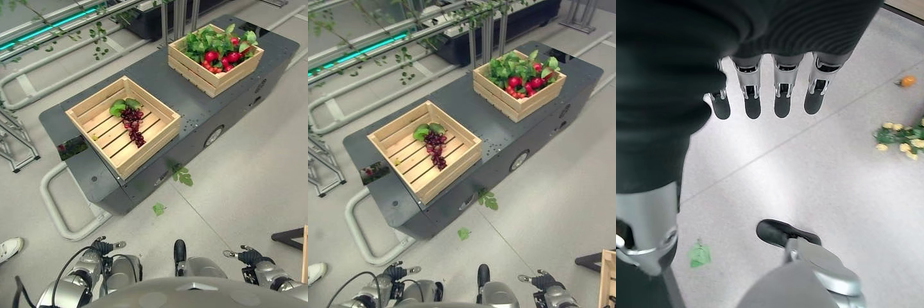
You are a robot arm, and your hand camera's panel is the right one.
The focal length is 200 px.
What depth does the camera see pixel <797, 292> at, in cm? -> 20.3 cm or so.
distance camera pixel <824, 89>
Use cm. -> Close to 15.2 cm.
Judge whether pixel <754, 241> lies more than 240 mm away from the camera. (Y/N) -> Y
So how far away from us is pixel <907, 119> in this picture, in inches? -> That's 24.4 in.
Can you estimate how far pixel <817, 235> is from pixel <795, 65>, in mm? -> Roughly 548 mm.
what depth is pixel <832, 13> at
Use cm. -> I'd estimate 7.1 cm.
